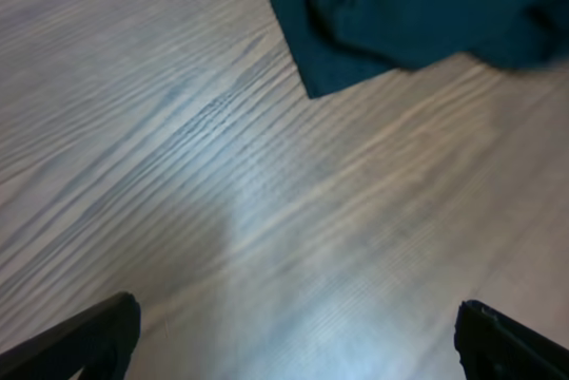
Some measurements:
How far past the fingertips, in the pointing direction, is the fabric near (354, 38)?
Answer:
I'd say 23.9cm.
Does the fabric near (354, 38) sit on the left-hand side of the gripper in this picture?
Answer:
no
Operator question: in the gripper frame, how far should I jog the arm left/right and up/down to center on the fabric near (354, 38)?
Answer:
Move 4.5cm to the right and 6.1cm up.
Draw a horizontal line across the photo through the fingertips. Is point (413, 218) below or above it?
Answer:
In the photo, point (413, 218) is above the fingertips.
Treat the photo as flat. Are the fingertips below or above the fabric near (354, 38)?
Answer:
In the photo, the fingertips are below the fabric near (354, 38).
